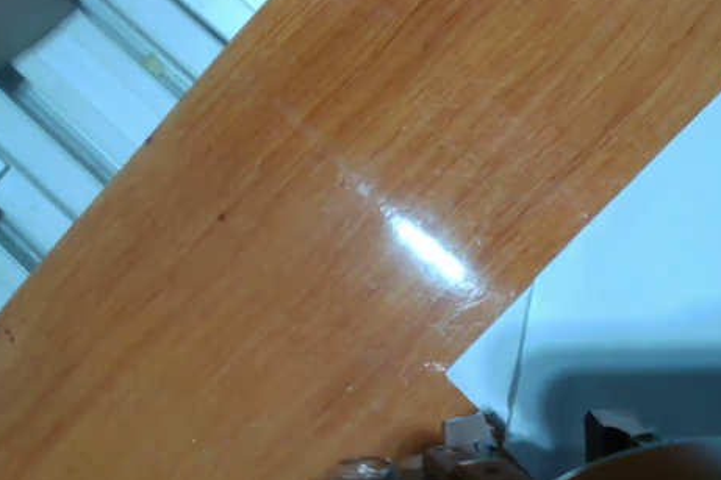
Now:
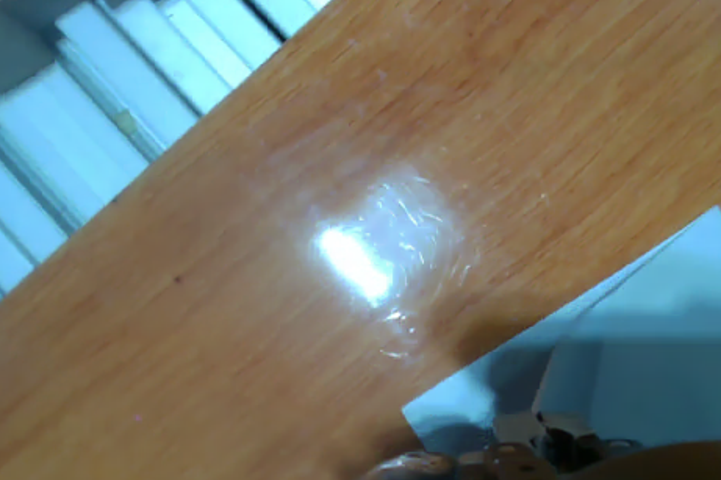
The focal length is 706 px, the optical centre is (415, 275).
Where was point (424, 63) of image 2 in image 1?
out of view
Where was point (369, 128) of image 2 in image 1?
[406, 34]
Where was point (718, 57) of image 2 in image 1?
out of view
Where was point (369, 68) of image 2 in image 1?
out of view
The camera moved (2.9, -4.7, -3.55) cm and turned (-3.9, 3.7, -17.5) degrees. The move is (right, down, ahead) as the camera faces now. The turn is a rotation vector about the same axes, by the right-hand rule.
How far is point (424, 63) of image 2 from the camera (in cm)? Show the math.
Same point in image 1: out of view, so can't triangulate
Depth by eye ≈ 29.6 cm
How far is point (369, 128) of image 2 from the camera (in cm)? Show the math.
Same point in image 1: (406, 34)
Lens distortion: small
With the camera's turn undone = (406, 34) rotated by (3.9, -3.7, 17.5) degrees = (442, -18)
Disparity in y = -18 − 128 = -146 px
Pixels from centre = -18 − 275 = -293 px
Depth = (focal length × move down − pixels from centre × move ahead) / disparity = (706 × (-4.7) − (-293) × (-3.55)) / (-146) = (-3318.2 − 1040.15) / (-146) = -4358.35 / (-146) = 29.9 cm
